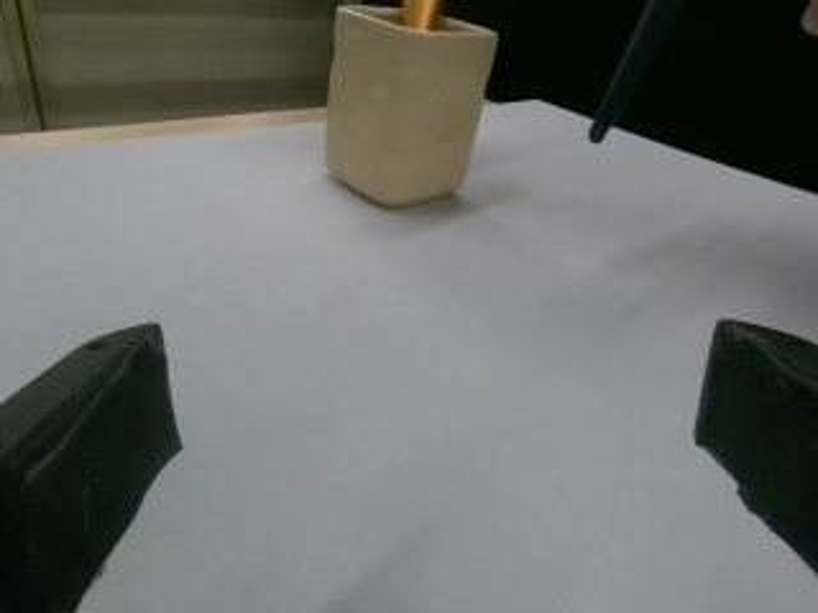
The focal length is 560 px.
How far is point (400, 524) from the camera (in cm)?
17.2
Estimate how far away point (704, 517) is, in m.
0.191
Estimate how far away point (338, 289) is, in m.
0.277
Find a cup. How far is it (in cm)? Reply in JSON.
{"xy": [407, 105], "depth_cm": 32.2}
